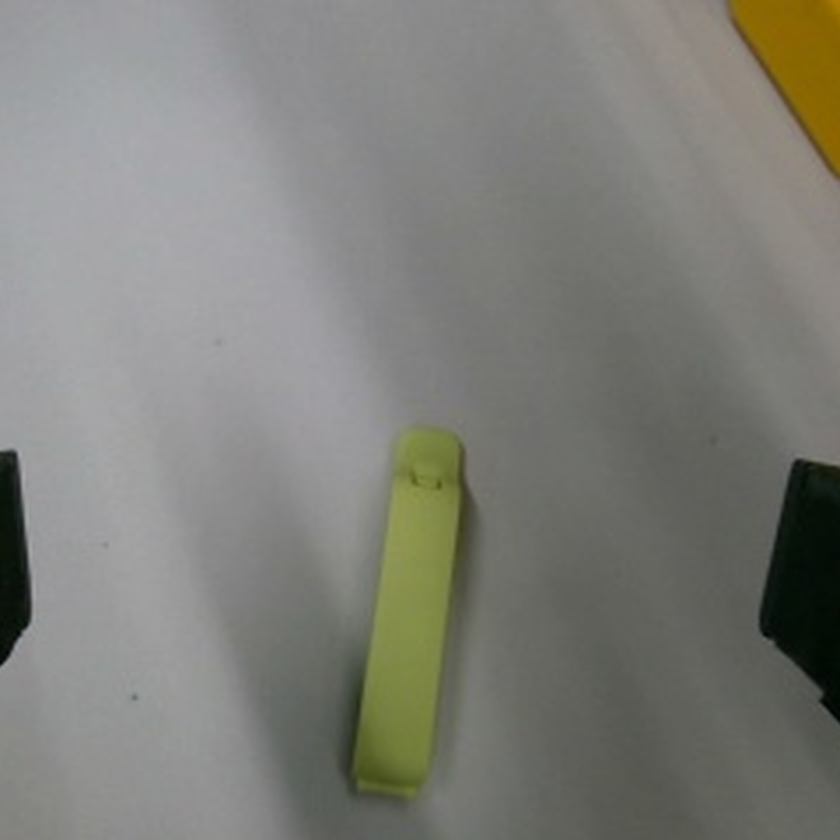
* **width of the lime-green plastic clip:** 0.5 inches
* **the lime-green plastic clip major axis length:** 2.7 inches
* **range to the white table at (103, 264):** 6.7 inches
